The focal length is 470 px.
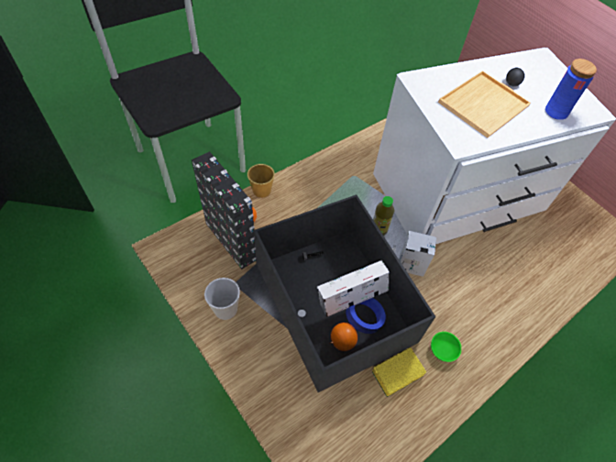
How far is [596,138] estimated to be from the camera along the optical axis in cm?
121.7

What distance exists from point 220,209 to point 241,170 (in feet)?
4.261

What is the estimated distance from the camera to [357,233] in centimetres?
136.9

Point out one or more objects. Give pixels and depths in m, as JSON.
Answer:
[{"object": "tray", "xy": [484, 103], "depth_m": 1.191}, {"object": "sponge", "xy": [398, 371], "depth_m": 1.166}, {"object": "bowl", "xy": [445, 346], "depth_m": 1.235}, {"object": "bottle", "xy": [384, 214], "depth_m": 1.344}]

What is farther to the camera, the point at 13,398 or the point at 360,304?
the point at 13,398

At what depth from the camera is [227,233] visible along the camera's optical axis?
4.151ft

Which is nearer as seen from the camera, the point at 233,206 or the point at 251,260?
the point at 233,206

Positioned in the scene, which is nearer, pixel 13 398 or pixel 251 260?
pixel 251 260

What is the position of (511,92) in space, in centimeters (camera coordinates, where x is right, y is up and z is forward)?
(54.0, 36.8, 121.2)

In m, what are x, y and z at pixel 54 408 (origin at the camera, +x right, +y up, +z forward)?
(-0.917, -0.645, 1.808)

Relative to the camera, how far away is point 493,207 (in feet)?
4.437

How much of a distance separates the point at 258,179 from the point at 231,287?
0.406 m

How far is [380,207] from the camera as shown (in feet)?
4.406

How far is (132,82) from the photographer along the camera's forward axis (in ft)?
6.988

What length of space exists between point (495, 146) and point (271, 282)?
0.653 metres

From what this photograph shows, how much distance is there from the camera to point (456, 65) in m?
1.277

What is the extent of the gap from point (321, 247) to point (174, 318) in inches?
36.01

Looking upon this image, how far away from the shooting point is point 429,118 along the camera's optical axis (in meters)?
1.150
